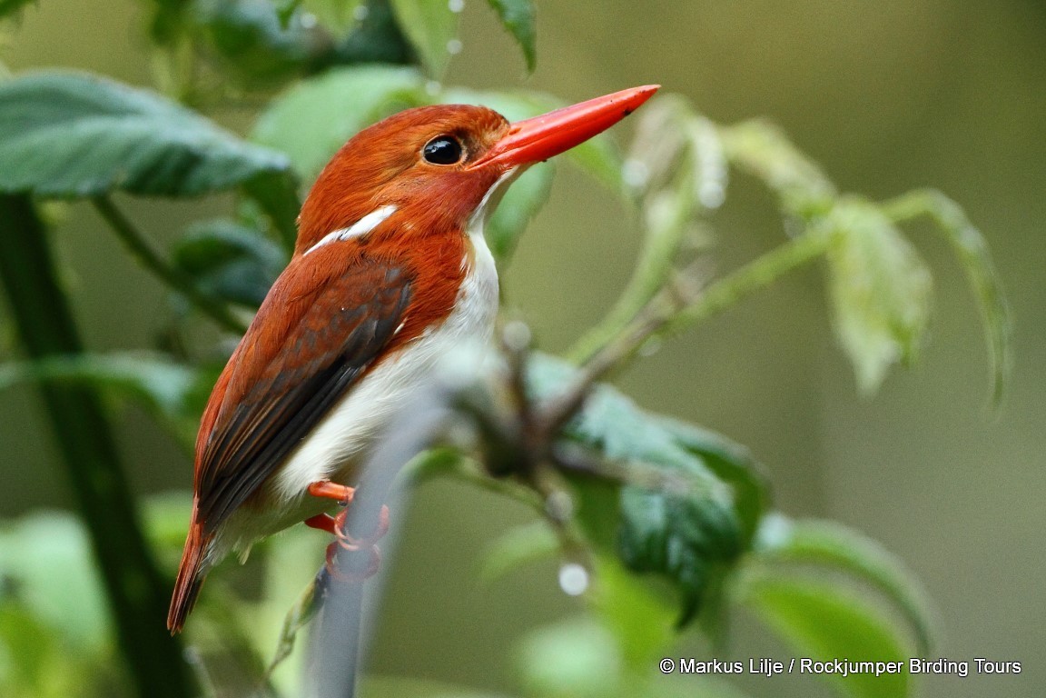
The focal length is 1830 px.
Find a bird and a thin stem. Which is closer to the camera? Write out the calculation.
Bird: pixel (360, 315), depth ≈ 30.2 cm
Thin stem: pixel (683, 314), depth ≈ 35.6 cm
Compare the depths: 30.2 < 35.6
Closer to the camera: bird
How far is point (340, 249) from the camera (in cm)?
30.3
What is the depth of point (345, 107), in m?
0.34
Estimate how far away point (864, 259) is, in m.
0.35
